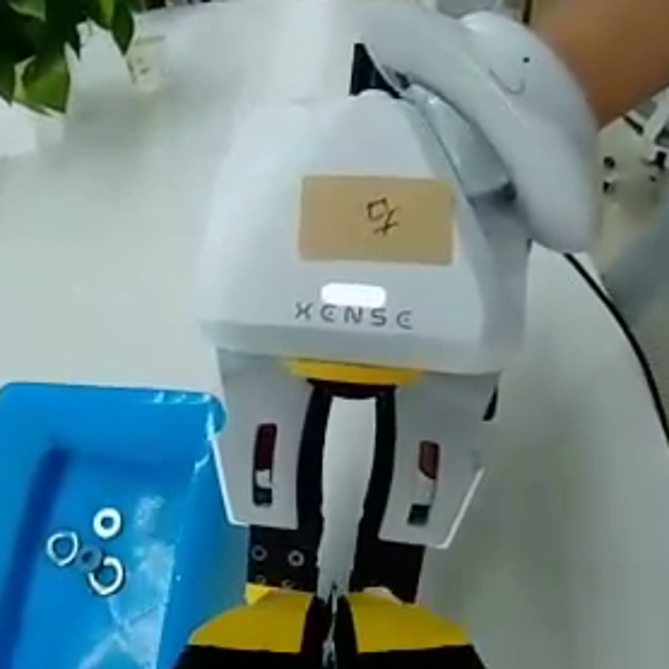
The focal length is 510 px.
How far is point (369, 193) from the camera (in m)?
0.083
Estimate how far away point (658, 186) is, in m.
1.878
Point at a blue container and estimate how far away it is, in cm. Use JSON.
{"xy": [18, 653], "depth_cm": 17.7}
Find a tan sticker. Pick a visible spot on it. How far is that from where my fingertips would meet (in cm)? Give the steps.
Where the fingertips would meet: at (341, 604), depth: about 11.6 cm
Tan sticker: at (354, 217), depth: about 8.3 cm
Ahead = object depth - fingertip depth = 8.3 - 11.6 = -3.3 cm
Right of the fingertips: about 0.1 cm
Down from the fingertips: about -8.3 cm
Distance = sqrt(ahead^2 + right^2 + down^2) = sqrt((-3.3)^2 + 0.1^2 + (-8.3)^2) = 8.9 cm
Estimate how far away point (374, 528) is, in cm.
15.5
